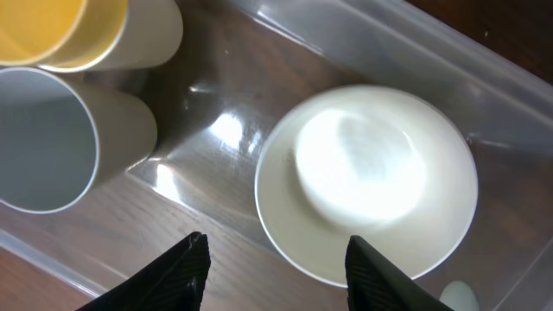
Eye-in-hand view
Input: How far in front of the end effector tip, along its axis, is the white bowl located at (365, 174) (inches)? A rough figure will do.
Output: 4
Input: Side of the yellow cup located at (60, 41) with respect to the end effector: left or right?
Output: left
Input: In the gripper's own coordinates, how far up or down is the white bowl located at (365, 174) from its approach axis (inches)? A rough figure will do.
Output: down by 1
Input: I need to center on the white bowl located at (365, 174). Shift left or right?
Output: right
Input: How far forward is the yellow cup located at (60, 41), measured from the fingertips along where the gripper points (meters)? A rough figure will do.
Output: 0.04
